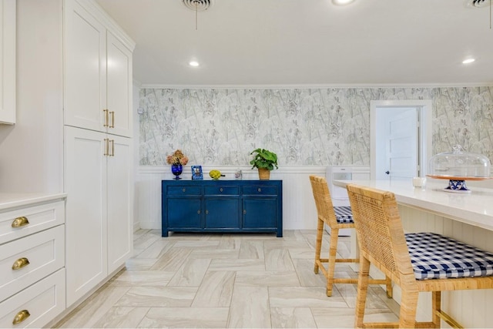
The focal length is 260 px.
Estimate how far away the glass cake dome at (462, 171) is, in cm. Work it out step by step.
Edge pixels: (428, 168), (490, 168)
Real size: about 38.4 cm
Size in the image = 490 - 428 = 62 px
Distance = focal length * real size / size in the image = 260 * 38.4 / 62 = 161.0 cm
